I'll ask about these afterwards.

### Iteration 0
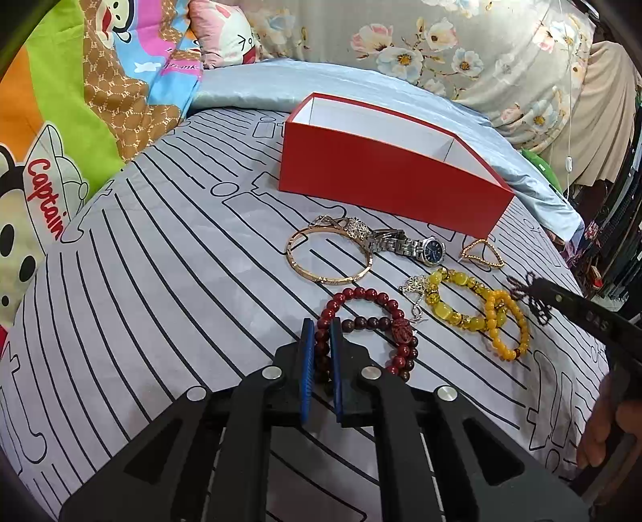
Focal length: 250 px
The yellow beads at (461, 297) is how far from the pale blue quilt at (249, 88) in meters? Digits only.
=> 0.488
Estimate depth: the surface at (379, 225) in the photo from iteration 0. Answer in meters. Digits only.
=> 0.209
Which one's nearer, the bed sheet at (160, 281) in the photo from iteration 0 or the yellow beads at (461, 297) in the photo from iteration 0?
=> bed sheet

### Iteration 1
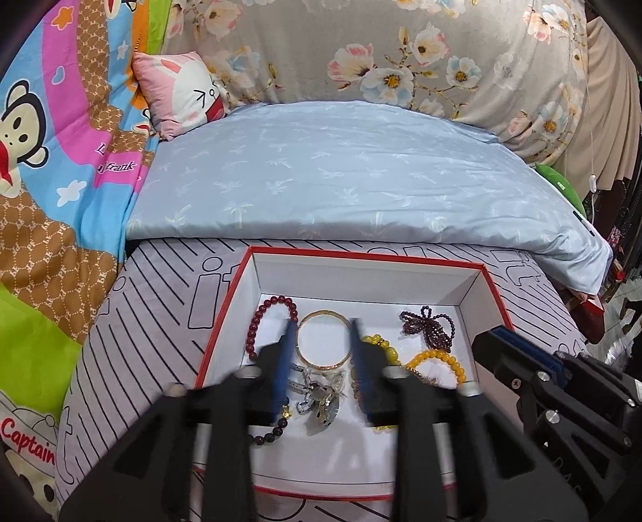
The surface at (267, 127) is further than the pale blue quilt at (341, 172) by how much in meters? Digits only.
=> 0.216
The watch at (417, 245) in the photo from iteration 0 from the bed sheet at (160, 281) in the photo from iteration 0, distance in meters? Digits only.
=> 0.190
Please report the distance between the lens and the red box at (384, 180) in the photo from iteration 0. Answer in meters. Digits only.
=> 0.197
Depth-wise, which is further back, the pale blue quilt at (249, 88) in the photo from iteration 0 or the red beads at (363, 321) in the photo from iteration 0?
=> pale blue quilt
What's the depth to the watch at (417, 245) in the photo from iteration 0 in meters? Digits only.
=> 0.187
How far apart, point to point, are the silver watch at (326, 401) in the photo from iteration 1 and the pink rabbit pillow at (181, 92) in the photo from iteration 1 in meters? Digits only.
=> 0.869
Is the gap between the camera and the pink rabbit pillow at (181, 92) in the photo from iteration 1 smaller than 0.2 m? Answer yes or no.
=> No.
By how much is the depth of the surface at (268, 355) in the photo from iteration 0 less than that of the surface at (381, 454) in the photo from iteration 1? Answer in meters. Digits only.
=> 0.021
